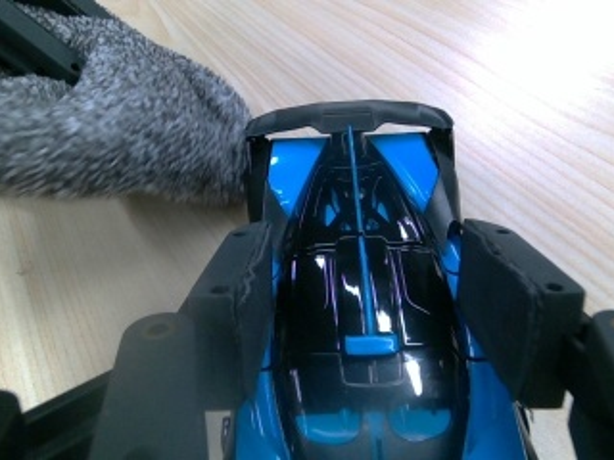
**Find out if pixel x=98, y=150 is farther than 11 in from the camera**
No.

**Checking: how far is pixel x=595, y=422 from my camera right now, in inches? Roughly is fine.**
I'd estimate 2 in.

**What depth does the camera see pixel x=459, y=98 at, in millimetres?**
The depth is 191 mm.

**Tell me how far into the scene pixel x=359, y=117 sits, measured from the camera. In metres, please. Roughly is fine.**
0.13 m from the camera.

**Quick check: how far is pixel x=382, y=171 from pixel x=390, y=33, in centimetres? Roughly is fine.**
About 15 cm.

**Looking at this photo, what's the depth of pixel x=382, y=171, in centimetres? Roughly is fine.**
It's 11 cm away.

